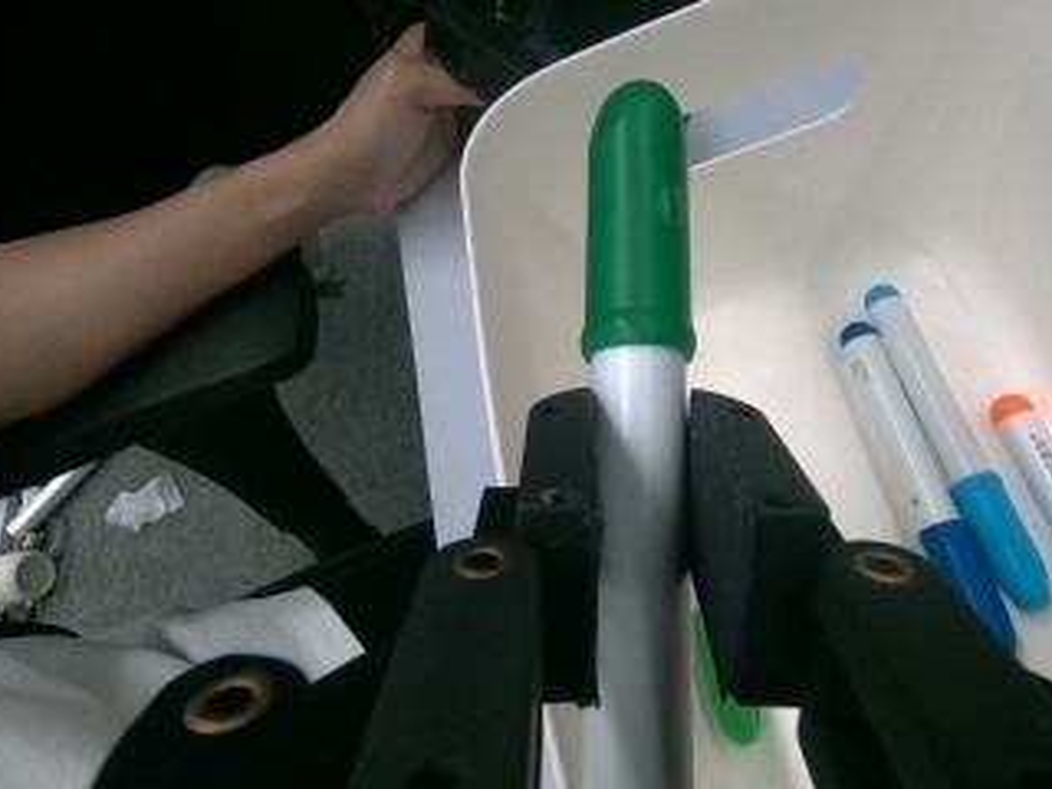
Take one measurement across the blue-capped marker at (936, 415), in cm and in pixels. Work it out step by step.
Actual size ≈ 13.2 cm
Edge pixels: (868, 290), (1041, 607)
Apparent size = √((1041 - 868)² + (607 - 290)²) = 361 px
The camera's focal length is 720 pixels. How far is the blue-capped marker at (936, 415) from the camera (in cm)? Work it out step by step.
Depth = focal length · actual size / apparent size = 720 · 13.2 / 361 = 26.3 cm
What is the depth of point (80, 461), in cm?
38.7
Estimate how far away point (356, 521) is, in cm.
59.7
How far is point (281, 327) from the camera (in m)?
0.37
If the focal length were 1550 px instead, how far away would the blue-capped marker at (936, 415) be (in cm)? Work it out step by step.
Depth = focal length · actual size / apparent size = 1550 · 13.2 / 361 = 56.7 cm
